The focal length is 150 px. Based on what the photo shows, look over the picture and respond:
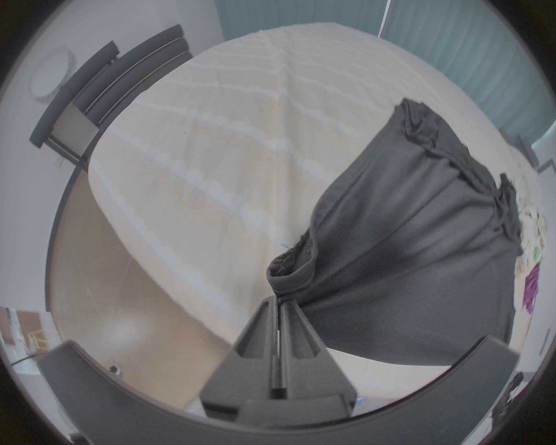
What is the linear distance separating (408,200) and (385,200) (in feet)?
0.09

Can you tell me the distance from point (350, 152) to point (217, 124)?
15.5 cm

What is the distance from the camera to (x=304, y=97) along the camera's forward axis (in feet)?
0.53

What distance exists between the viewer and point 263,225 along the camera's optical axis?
0.12 metres

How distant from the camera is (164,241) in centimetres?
12.3

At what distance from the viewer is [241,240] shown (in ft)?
0.40

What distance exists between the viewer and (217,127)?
0.501ft

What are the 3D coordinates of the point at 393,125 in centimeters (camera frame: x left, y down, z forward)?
(-14.7, -12.3, 13.9)

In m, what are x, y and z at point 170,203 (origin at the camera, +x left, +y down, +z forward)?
(0.106, -0.019, 0.131)

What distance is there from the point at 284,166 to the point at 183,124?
157 millimetres

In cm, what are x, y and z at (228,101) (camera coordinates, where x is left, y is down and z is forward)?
(6.7, -16.6, 16.7)

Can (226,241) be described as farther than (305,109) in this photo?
No

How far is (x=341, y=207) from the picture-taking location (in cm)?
11.4

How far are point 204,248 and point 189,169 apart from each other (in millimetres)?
84

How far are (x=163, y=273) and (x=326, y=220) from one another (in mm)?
159

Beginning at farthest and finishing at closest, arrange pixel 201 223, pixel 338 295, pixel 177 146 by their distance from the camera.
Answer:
pixel 177 146 > pixel 201 223 > pixel 338 295

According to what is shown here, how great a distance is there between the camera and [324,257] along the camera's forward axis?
0.11 meters

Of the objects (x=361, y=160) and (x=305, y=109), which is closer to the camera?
(x=361, y=160)

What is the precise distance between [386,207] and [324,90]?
0.614ft

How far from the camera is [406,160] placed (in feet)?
0.40

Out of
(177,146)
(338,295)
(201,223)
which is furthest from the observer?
(177,146)

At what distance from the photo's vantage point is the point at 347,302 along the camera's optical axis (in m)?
0.10
